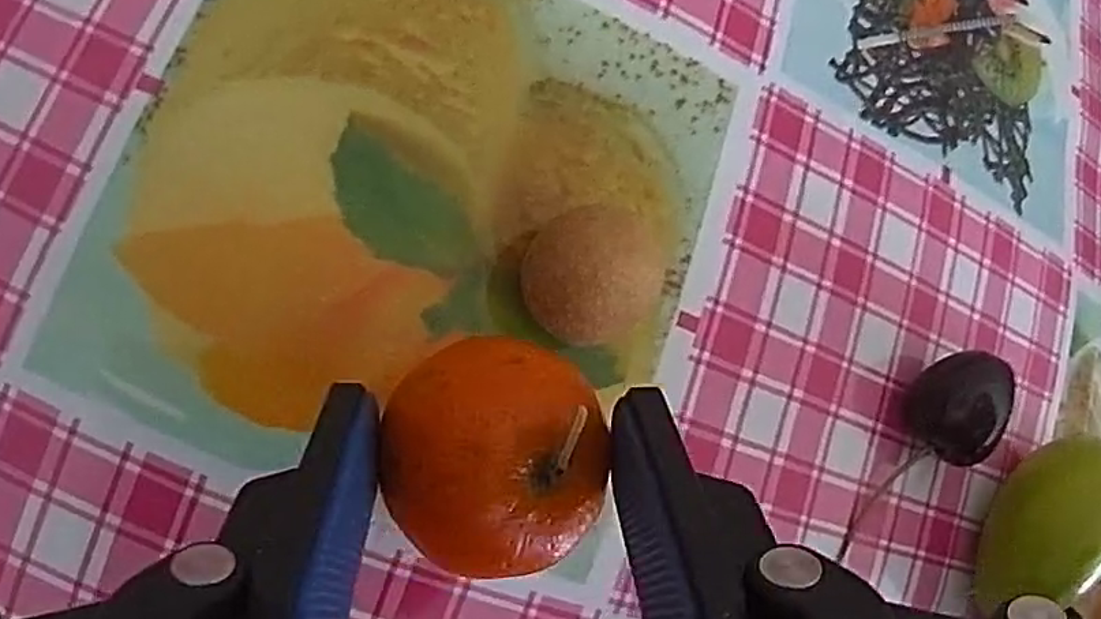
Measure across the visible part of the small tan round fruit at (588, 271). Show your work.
Physical span ≈ 2.5 cm
Edge pixels: (542, 225), (640, 323)
Span in pixels = √((640 − 542)² + (323 − 225)²) = 139 px
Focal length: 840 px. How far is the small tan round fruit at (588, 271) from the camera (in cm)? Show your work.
Depth = focal length × physical span / span in pixels = 840 × 2.5 / 139 = 15.1 cm
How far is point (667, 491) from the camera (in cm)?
8.7
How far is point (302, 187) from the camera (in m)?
0.151
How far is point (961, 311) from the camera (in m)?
0.188
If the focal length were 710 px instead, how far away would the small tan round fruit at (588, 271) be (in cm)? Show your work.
Depth = focal length × physical span / span in pixels = 710 × 2.5 / 139 = 12.8 cm
